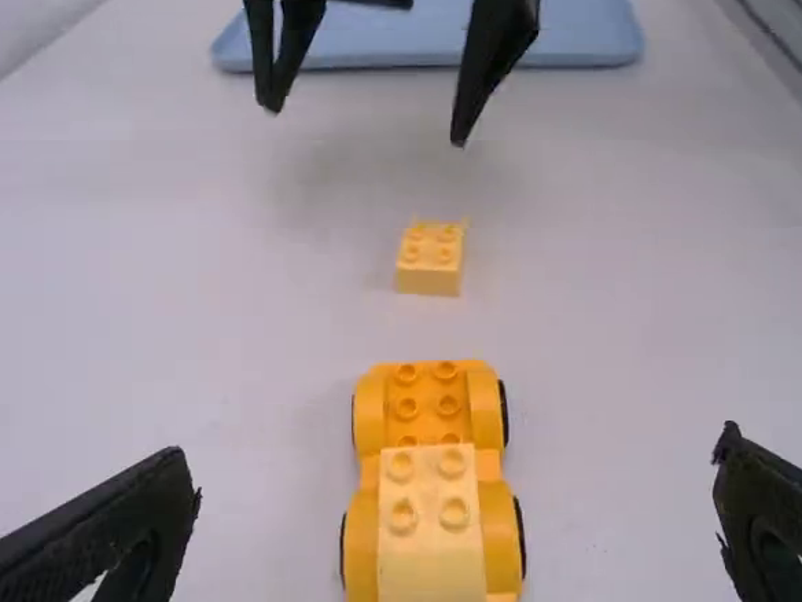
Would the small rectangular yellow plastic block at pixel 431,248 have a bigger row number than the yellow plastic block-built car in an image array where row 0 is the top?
no
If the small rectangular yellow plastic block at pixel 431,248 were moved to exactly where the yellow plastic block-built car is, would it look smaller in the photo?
no
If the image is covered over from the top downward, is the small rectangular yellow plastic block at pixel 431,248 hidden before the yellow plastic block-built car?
yes
